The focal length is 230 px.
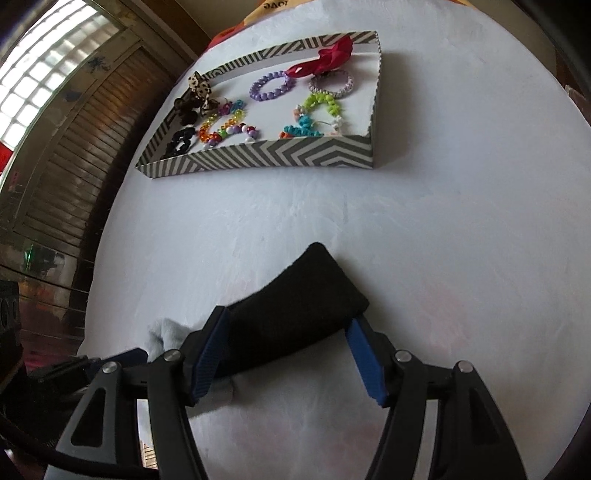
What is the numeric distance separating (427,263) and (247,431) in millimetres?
175

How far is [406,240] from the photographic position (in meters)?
0.131

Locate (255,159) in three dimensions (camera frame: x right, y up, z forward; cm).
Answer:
(-2.7, 8.2, 18.7)

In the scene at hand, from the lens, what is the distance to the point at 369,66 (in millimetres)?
193

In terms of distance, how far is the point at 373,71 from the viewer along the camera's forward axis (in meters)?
0.187

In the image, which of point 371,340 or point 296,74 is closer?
point 371,340

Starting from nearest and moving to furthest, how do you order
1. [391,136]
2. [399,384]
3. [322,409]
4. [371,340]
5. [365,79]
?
[399,384], [371,340], [322,409], [391,136], [365,79]

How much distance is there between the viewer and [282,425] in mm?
124

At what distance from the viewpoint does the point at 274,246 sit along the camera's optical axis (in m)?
0.170

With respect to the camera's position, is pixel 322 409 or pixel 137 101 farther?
pixel 137 101

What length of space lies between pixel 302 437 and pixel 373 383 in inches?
3.64

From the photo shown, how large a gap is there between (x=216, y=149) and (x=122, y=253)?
0.229m

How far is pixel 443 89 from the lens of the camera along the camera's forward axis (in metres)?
0.146

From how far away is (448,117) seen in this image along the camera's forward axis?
0.451 feet

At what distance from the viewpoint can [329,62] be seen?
177 mm

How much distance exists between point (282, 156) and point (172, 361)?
161mm

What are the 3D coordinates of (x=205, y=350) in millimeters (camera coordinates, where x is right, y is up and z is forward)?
(-32, -40, 81)

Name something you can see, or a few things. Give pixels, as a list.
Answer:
- glass-block window (44, 70)
